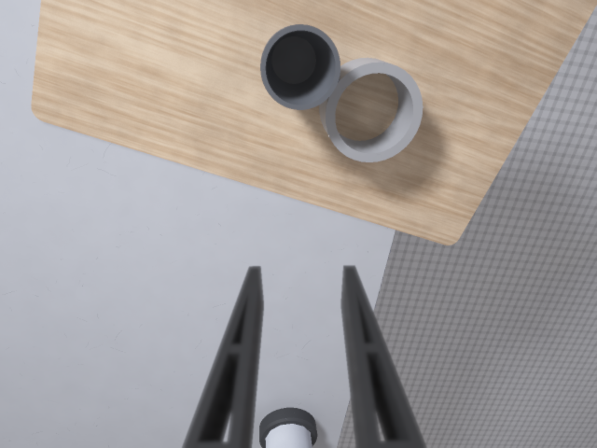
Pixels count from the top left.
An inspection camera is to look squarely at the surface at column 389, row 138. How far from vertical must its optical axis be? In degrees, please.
90 degrees
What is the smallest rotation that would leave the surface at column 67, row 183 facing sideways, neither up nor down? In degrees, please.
90 degrees
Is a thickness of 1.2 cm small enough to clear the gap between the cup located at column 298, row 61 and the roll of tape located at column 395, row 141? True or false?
false
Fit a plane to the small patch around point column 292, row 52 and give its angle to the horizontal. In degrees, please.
0 degrees
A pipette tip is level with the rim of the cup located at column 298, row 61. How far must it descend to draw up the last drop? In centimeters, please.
7.5 cm
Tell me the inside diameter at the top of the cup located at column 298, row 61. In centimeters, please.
5.8 cm
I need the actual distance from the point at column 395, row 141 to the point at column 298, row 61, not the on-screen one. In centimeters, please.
12.4 cm
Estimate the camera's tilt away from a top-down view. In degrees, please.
27 degrees
